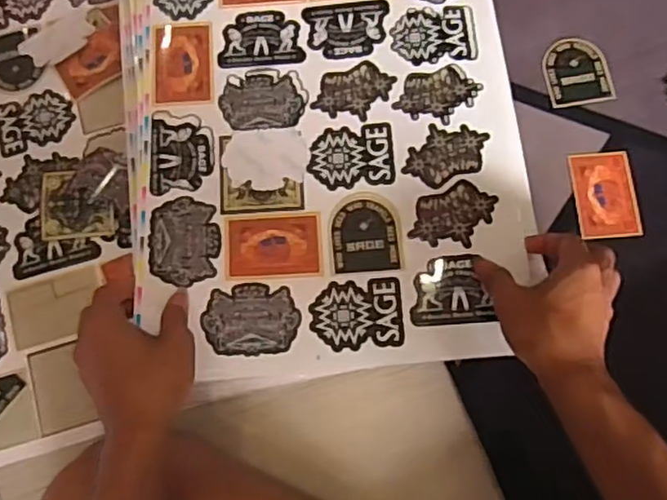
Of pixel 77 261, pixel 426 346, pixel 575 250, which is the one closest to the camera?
pixel 575 250

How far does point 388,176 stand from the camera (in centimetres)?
55.2

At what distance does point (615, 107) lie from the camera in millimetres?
598

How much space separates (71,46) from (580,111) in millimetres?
499

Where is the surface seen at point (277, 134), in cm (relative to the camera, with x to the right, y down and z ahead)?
(-5.1, -10.5, 56.5)

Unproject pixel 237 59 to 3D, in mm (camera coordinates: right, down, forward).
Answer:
(-89, -177, 577)

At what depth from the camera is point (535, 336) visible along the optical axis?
438 millimetres

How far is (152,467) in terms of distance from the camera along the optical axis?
41.5 centimetres

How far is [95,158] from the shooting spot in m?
0.596

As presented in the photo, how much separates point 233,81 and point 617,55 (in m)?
0.367

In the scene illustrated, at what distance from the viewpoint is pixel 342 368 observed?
527 mm

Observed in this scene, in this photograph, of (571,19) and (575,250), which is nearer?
(575,250)

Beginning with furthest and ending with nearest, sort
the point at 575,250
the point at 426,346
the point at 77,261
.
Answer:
the point at 77,261
the point at 426,346
the point at 575,250

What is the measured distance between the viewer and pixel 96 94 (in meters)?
0.608

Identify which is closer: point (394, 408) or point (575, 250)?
point (575, 250)

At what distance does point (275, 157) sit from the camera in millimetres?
561

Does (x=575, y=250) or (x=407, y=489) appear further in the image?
(x=407, y=489)

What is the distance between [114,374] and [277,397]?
0.168m

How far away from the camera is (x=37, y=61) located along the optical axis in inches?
24.00

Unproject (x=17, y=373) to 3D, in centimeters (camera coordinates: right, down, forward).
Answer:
(-27.9, 10.7, 56.3)

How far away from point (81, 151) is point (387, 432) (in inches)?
15.18

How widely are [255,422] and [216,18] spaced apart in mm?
370

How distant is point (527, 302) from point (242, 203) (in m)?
0.250
